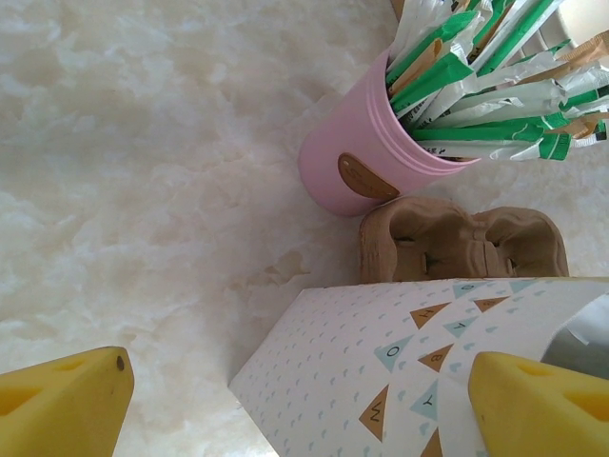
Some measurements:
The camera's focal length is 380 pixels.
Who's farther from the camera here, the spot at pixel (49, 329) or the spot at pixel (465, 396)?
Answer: the spot at pixel (49, 329)
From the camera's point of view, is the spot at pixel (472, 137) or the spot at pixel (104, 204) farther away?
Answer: the spot at pixel (104, 204)
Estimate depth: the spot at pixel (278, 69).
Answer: 398 mm
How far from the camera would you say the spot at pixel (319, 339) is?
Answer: 241 mm
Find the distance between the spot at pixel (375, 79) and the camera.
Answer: 248 mm
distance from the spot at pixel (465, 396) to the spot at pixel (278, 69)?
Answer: 371 mm
